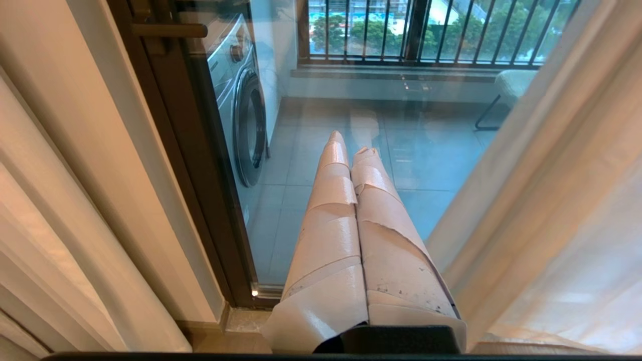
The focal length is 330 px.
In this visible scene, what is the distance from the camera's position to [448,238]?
3.037 ft

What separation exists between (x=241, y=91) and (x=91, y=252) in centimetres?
46.9

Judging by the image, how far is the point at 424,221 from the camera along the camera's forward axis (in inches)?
35.45

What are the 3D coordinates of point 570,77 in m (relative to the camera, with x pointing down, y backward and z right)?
(-0.201, -0.591, 0.453)

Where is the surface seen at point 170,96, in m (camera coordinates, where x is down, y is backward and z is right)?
(-0.183, -0.652, -0.307)

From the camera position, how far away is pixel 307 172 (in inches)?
33.21

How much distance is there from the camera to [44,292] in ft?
2.522

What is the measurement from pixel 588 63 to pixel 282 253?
894 millimetres

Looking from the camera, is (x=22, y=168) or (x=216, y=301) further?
(x=216, y=301)

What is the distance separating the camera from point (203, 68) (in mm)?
642

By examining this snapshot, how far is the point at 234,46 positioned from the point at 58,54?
0.283 m

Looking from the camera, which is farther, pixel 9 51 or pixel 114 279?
pixel 114 279

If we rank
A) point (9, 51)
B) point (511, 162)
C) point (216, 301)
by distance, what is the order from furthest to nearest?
point (216, 301) → point (511, 162) → point (9, 51)

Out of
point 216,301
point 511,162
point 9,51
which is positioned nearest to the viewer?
point 9,51

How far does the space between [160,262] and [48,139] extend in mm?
412

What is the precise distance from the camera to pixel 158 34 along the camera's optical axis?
53.4 cm

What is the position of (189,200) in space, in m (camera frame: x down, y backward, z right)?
(0.035, -0.842, -0.345)

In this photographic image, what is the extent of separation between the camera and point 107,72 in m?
0.544

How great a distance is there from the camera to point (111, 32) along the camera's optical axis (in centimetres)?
55.6

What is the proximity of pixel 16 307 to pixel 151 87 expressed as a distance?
2.066 ft

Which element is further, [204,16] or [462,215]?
[462,215]

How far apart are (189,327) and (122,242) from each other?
466 millimetres

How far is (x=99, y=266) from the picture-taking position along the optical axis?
28.02 inches
